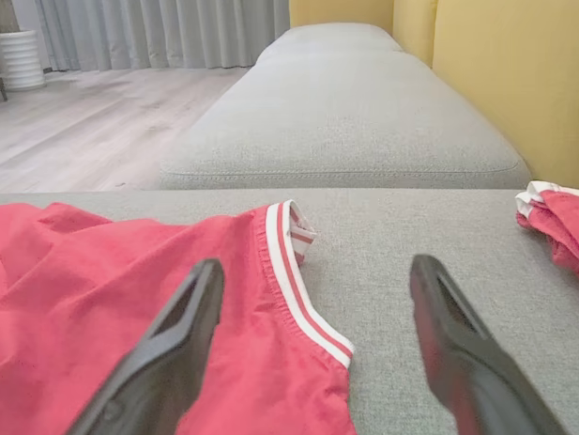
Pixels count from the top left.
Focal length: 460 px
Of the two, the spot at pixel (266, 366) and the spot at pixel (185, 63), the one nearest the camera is the spot at pixel (266, 366).
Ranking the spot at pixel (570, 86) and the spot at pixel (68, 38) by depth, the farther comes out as the spot at pixel (68, 38).
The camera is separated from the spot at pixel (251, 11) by 3566 millimeters.
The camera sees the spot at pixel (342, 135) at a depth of 682 millimeters.
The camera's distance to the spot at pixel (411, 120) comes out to 720 millimeters.
